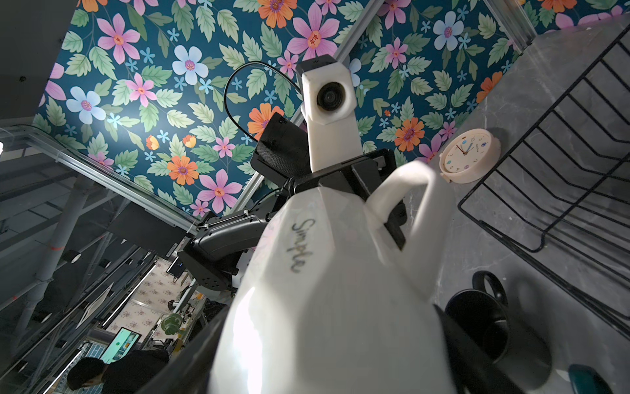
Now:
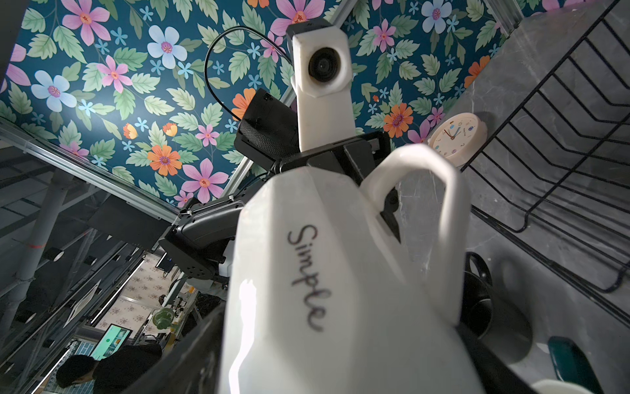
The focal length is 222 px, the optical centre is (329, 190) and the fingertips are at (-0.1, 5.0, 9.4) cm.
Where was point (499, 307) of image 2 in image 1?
[516, 330]
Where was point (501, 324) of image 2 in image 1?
[518, 348]
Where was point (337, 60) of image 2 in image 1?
[342, 92]
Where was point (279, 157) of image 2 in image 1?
[292, 175]
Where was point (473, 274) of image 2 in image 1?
[488, 294]
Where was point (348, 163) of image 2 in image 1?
[356, 181]
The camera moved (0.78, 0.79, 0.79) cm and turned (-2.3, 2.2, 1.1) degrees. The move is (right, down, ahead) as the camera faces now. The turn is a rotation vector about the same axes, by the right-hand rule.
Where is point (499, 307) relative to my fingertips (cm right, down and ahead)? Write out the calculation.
Match in image 1: (516, 330)
Lens distortion: small
Without the rotation = (516, 330) rotated by (2.3, -2.2, -1.1) degrees = (500, 311)
Disparity in y = 311 − 307 = 4 px, too small to triangulate
Estimated depth ≈ 25.2 cm
Right of the camera ≈ 19.4 cm
Down from the camera ≈ 12.6 cm
Offset = (right, down, depth) − fingertips = (19.4, 12.6, 25.2) − (-0.1, 5.0, 9.4) = (19.5, 7.6, 15.8) cm
Between the fingers? no
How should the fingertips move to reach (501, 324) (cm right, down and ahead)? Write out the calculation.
Match in image 1: (518, 348)
Lens distortion: small
Without the rotation = (518, 348) rotated by (2.3, -2.2, -1.1) degrees = (502, 327)
Disparity in y = 327 − 324 = 3 px, too small to triangulate
Estimated depth ≈ 24.7 cm
Right of the camera ≈ 19.2 cm
Down from the camera ≈ 14.1 cm
Offset = (right, down, depth) − fingertips = (19.2, 14.1, 24.7) − (-0.1, 5.0, 9.4) = (19.3, 9.1, 15.3) cm
Between the fingers? no
